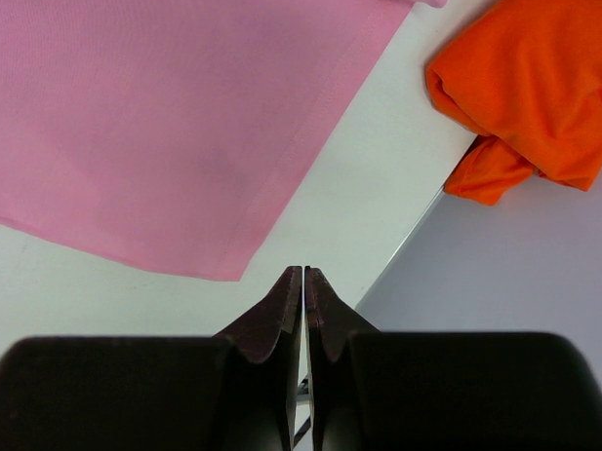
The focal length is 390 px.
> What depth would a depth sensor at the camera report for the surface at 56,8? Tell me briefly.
Approximately 14.4 cm.
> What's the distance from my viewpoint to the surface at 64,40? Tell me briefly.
Around 15.0 cm.
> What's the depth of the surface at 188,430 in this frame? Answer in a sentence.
I'd estimate 3.7 cm.
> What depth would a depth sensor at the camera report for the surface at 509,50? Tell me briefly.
About 22.6 cm.
